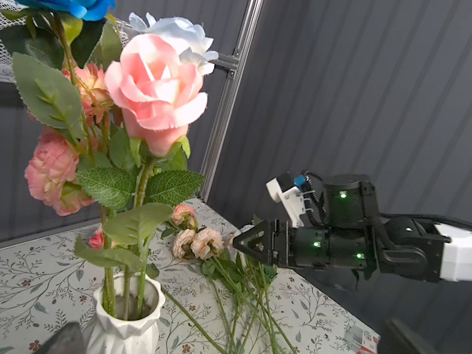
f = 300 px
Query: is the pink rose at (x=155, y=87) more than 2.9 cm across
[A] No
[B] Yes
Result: [B]
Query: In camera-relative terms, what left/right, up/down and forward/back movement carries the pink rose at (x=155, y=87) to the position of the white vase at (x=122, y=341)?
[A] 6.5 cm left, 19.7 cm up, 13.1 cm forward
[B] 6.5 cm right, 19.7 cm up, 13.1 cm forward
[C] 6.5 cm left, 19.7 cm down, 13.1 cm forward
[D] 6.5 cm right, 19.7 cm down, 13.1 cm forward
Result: [C]
